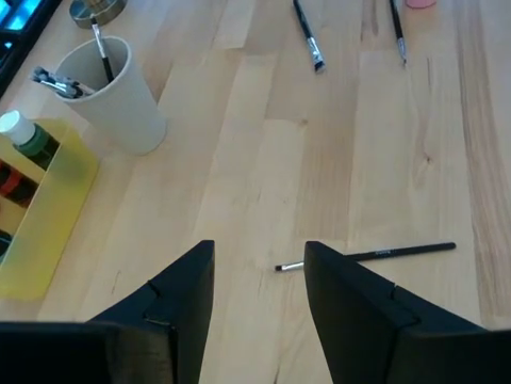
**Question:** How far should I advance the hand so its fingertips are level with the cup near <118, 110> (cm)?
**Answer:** approx. 23.7 cm

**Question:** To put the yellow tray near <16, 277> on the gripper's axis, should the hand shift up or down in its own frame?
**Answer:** down

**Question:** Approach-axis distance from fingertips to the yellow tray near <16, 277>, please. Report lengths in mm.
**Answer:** approx. 167 mm

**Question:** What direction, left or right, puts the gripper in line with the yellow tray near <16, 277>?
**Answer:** left

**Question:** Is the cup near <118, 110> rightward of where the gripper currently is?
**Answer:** no

